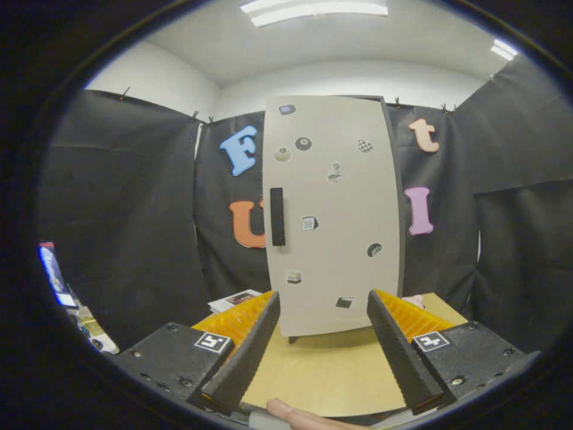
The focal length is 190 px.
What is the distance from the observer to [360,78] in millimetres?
1147

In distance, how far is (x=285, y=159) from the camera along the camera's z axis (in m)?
0.414

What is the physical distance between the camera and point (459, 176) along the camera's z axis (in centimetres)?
76.4

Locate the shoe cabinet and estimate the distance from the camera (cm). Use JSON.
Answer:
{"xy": [342, 239], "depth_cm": 41.2}

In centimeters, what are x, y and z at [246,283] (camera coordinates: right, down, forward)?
(-27.5, 50.4, 115.4)

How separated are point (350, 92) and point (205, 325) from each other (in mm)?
1688

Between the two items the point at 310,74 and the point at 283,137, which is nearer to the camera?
the point at 283,137

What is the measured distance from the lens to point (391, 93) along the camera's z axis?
40.95 inches

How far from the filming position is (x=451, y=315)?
0.422 m

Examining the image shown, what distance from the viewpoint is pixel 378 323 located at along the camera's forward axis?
4.07 inches

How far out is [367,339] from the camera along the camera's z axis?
0.496m

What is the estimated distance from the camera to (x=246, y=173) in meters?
1.161

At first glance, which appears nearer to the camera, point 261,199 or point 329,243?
point 329,243

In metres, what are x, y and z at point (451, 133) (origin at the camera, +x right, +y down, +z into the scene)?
(1.009, -0.617, 0.760)

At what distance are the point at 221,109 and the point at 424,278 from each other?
92.55 inches

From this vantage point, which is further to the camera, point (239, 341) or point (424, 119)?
point (424, 119)

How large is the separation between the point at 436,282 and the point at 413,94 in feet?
5.371

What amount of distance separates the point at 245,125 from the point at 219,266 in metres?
1.110
